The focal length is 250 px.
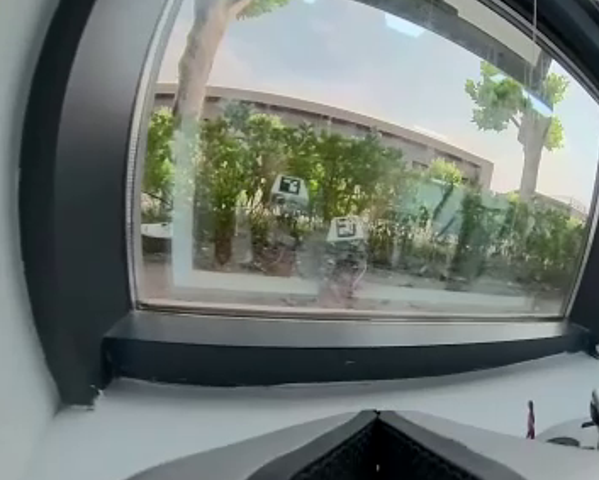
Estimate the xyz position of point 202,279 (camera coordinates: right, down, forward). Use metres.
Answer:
(-0.130, 0.049, 0.348)

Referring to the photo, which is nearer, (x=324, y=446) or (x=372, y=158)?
(x=324, y=446)

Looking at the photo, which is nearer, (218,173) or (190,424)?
(190,424)

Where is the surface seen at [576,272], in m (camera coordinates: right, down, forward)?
(0.645, 0.047, 0.381)

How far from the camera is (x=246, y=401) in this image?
9.80 inches

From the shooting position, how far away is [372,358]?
0.278 meters

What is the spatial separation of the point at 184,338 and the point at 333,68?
0.371 meters

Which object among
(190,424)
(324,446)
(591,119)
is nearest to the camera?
(324,446)

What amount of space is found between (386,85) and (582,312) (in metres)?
0.653

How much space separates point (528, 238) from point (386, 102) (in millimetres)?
372

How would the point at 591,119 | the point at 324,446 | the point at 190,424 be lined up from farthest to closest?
1. the point at 591,119
2. the point at 190,424
3. the point at 324,446

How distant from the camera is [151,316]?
31.4cm

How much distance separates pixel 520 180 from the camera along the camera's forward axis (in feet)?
1.164

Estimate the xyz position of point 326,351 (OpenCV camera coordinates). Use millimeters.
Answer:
(27, 126, 272)

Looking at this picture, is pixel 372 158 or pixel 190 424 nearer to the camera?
pixel 190 424

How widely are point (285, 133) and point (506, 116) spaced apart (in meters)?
0.367

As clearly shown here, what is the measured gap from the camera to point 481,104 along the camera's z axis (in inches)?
13.10

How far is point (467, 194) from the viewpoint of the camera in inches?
13.93

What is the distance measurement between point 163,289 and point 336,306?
24.1 centimetres

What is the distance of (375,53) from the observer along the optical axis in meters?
0.317

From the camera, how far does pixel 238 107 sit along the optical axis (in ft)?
1.057

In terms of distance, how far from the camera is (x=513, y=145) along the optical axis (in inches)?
13.58

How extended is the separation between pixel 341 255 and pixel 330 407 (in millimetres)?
200
